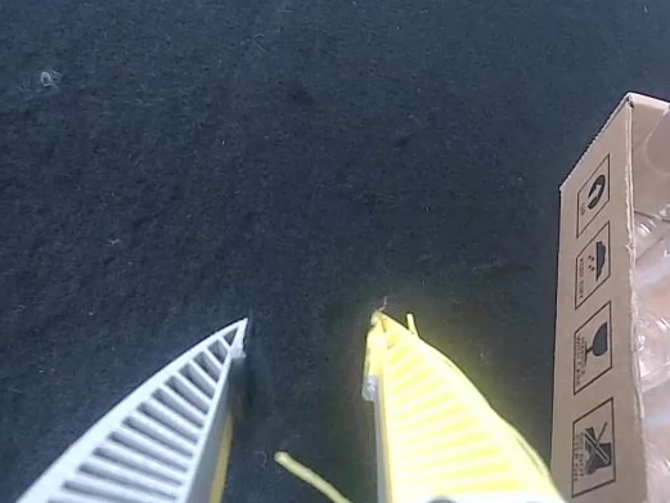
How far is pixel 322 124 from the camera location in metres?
0.236

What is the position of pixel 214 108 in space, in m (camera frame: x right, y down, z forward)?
(-0.049, -0.058, 0.237)

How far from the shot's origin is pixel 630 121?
0.590ft

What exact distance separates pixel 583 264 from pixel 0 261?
185 millimetres

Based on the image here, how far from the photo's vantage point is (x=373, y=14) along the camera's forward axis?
28.8cm

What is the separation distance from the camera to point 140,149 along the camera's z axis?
22.0 centimetres

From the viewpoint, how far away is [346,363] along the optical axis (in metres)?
0.175

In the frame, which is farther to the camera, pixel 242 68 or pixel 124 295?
pixel 242 68

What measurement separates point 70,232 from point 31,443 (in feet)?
0.233

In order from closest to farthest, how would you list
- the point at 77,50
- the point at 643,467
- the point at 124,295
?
the point at 643,467
the point at 124,295
the point at 77,50

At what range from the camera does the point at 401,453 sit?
89 mm

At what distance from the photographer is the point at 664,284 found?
0.198 m

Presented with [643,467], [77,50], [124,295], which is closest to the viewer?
[643,467]

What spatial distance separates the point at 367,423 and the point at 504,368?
4.7 cm

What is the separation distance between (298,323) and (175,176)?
0.250ft

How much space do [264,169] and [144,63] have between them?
8.1 cm

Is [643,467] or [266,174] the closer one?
[643,467]

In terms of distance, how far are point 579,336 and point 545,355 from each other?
1.4 centimetres

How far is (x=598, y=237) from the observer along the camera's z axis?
17.8cm

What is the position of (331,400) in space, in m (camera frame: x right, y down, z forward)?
(-0.001, 0.043, 0.167)

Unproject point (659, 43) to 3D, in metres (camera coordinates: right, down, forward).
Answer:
(0.160, -0.103, 0.290)

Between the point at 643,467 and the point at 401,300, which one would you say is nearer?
the point at 643,467

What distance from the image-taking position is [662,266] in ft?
0.662
